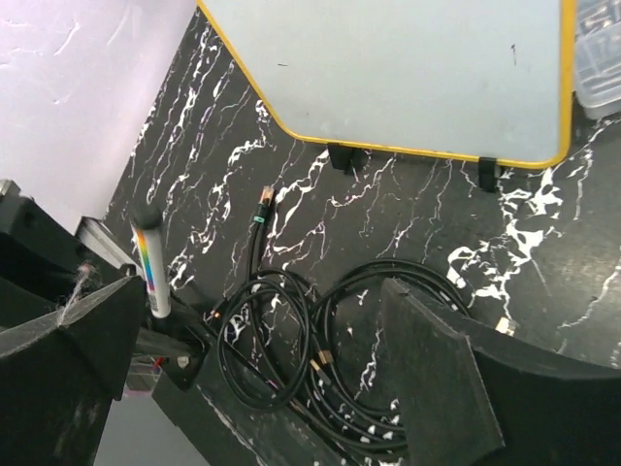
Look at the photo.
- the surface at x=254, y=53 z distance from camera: 382 mm
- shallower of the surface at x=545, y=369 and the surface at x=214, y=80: the surface at x=545, y=369
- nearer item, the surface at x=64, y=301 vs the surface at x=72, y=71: the surface at x=64, y=301
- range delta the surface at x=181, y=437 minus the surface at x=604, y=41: 194 mm
